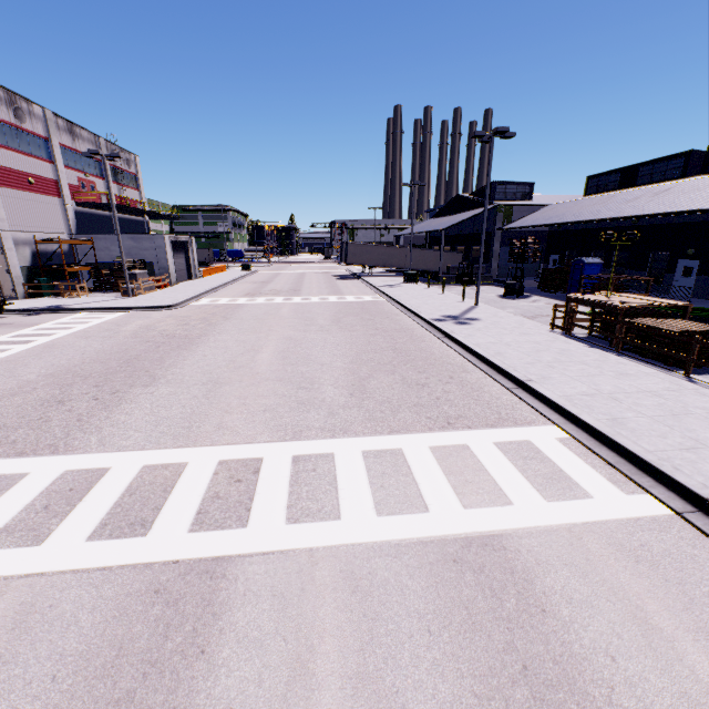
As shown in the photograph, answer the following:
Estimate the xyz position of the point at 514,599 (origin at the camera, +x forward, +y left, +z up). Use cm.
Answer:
(418, -189, -290)

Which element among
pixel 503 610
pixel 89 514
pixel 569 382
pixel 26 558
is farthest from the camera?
pixel 569 382

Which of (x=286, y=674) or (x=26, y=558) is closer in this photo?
(x=286, y=674)

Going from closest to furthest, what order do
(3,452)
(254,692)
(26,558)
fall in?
(254,692) < (26,558) < (3,452)

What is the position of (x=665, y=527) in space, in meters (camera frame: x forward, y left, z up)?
(5.24, -4.59, -2.56)

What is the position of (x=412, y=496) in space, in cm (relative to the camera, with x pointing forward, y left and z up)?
(591, -97, -237)

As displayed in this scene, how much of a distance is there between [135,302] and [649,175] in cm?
4259

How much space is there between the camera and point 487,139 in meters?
20.8

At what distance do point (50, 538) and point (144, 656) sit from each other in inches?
106

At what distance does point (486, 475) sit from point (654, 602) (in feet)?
8.65

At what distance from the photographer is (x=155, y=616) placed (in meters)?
4.01

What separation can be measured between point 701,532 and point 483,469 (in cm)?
304

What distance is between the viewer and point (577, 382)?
33.0ft

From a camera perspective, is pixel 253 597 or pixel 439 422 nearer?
pixel 253 597

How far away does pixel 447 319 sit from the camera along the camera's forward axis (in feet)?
61.5

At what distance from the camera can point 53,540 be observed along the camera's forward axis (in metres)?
5.07

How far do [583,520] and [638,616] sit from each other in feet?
4.89

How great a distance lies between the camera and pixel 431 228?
1668 inches

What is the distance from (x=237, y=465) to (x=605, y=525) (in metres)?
6.17

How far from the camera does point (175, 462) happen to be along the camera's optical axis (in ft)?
22.6

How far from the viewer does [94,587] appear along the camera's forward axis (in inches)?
171

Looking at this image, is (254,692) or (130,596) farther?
(130,596)

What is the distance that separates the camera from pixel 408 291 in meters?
30.1
